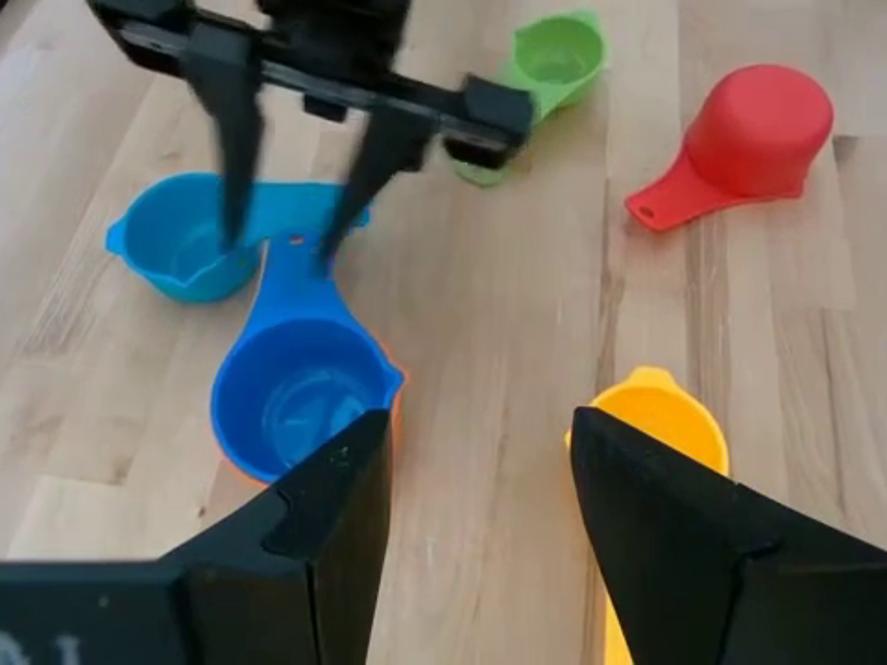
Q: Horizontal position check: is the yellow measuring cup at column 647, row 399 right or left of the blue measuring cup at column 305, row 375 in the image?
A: Right.
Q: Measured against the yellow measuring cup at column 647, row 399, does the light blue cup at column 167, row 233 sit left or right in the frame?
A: Left.
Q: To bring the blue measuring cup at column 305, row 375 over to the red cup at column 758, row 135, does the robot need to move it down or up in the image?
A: Up.
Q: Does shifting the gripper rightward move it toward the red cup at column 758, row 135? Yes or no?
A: Yes.
